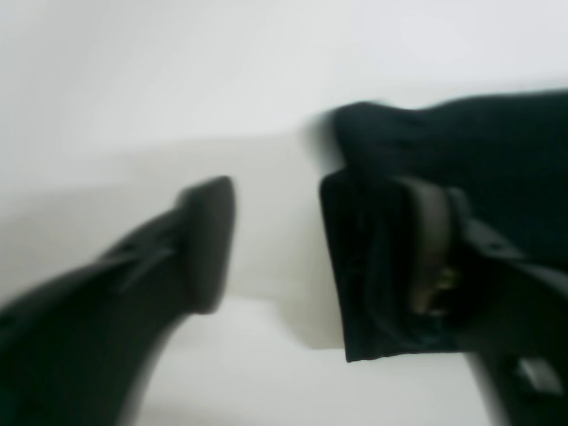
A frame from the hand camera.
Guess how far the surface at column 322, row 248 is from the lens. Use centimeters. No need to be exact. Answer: Approx. 17 cm
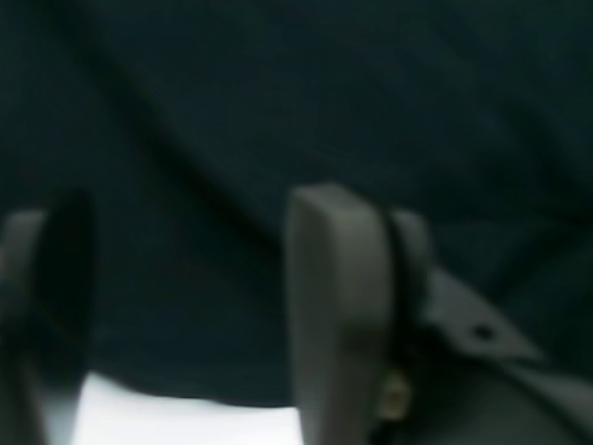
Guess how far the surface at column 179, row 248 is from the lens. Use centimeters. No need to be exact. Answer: Approx. 19 cm
